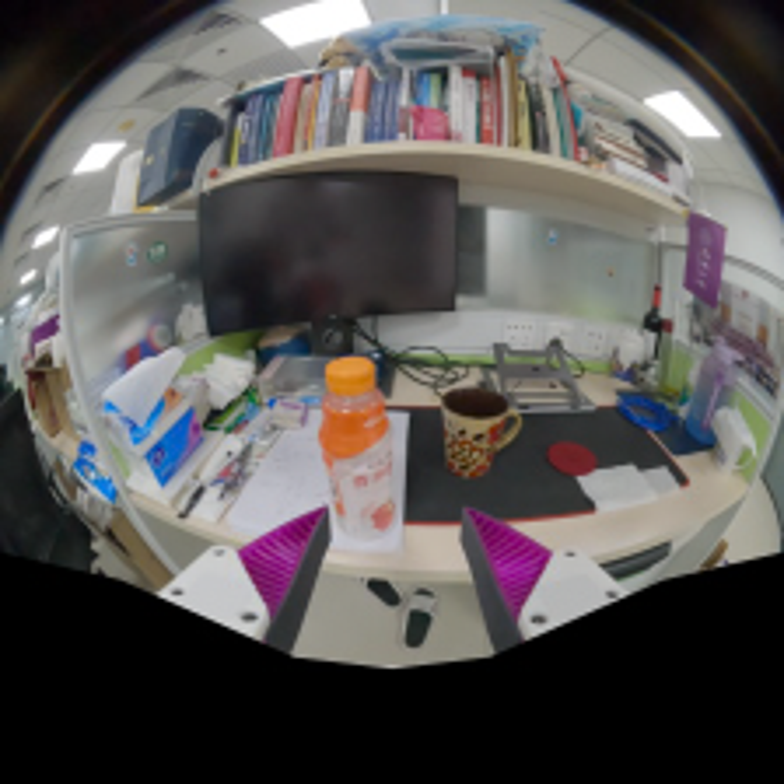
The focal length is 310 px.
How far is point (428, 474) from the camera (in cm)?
41.0
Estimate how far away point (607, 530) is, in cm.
27.7
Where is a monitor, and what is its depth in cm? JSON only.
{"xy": [330, 253], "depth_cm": 56.8}
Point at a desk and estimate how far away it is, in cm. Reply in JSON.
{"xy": [596, 526], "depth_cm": 28.7}
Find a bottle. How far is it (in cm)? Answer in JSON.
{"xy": [358, 456], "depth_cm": 24.4}
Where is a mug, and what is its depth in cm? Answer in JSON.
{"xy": [481, 428], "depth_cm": 35.2}
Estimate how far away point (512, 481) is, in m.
0.384
